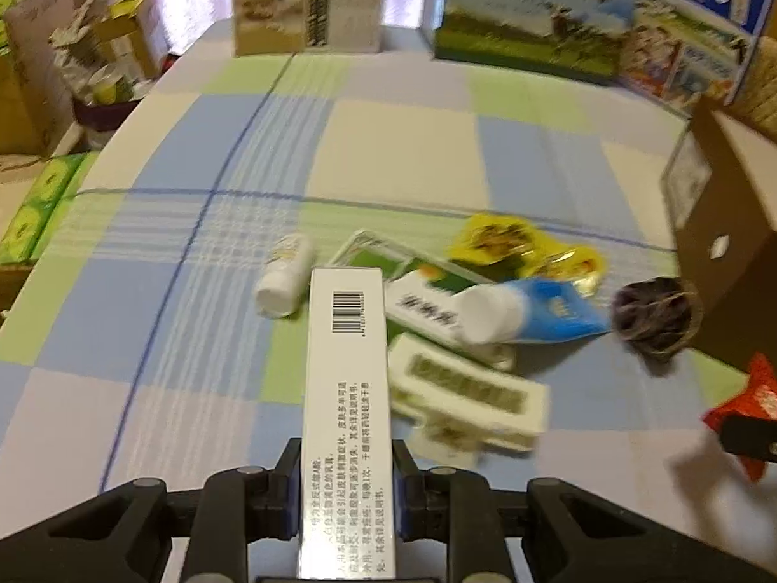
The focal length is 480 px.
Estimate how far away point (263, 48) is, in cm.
50.3
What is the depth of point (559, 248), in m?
0.32
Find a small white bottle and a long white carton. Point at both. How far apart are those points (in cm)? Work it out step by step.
Small white bottle: pixel (283, 280), depth: about 26.6 cm
Long white carton: pixel (343, 388), depth: about 14.1 cm
Offset in the image plane: about 5.9 cm
Depth offset = 26.6 - 14.1 = 12.5 cm
Distance = sqrt(offset in the image plane^2 + depth offset^2) = sqrt(5.9^2 + 12.5^2) = 13.8 cm
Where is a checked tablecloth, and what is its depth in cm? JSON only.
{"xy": [210, 325], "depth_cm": 27.5}
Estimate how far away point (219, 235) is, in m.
0.32
